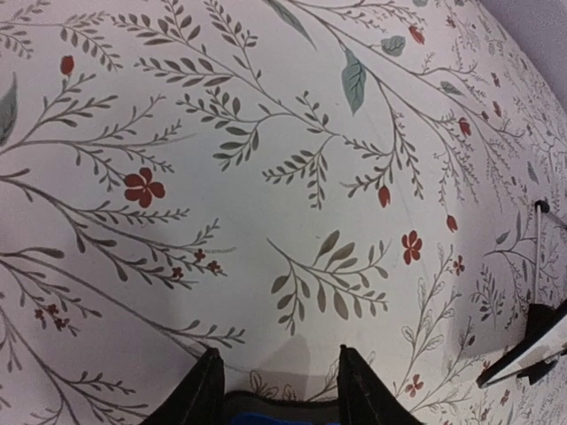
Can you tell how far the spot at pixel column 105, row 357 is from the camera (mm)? 87 mm.
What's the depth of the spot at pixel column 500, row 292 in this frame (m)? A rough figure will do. 0.18 m.
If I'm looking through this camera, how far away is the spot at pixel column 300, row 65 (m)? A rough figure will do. 0.13 m.
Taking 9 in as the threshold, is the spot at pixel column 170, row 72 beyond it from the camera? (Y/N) N.
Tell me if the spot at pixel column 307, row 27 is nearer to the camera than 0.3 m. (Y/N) Y.
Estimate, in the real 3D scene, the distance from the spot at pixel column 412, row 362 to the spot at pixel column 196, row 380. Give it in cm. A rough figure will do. 12 cm.
